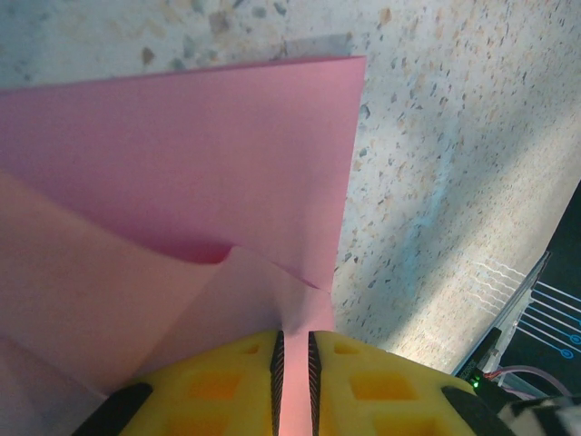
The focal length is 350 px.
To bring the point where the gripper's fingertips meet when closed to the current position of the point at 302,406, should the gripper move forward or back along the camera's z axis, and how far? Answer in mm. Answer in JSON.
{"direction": "forward", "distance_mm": 30}

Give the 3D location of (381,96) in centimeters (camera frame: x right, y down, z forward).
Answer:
(2.2, -2.9, 8.4)

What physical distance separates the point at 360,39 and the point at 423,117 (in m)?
0.040

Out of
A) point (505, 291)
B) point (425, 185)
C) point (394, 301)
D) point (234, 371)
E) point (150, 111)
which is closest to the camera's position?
point (150, 111)

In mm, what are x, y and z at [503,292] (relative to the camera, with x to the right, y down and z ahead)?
(234, 83, 384)

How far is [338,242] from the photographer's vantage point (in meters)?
0.095

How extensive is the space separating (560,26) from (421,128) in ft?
0.361

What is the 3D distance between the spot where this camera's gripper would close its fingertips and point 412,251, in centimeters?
6.9

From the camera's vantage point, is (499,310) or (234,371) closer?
(234,371)

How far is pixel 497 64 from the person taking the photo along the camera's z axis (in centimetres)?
12.4

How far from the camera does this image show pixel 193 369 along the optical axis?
0.224ft

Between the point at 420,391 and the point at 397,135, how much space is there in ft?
0.208

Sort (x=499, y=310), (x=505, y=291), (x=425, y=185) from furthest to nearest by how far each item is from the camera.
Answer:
1. (x=499, y=310)
2. (x=505, y=291)
3. (x=425, y=185)

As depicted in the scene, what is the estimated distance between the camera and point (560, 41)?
0.534 ft

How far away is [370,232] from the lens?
0.108 meters

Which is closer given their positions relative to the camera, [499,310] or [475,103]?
[475,103]

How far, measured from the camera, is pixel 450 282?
201mm

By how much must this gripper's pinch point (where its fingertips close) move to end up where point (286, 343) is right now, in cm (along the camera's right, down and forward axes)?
(-0.2, 0.0, 0.4)

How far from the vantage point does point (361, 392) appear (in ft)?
0.211

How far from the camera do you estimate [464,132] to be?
12.7cm

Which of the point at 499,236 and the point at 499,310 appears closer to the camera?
the point at 499,236

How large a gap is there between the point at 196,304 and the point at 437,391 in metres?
0.046

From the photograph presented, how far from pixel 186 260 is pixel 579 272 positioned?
69.8 cm

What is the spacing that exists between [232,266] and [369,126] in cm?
4.6

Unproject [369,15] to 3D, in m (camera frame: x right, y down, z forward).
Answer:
(0.016, -0.040, 0.070)

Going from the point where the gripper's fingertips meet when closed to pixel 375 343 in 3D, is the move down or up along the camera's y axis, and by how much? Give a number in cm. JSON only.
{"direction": "down", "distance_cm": 2.1}

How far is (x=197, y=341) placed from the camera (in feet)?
0.234
